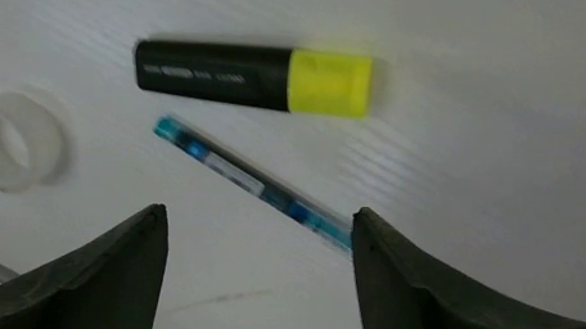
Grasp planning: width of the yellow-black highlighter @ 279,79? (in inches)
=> 1.0 in
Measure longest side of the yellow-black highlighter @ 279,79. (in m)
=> 0.104 m
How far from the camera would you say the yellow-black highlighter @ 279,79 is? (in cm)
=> 20.6 cm
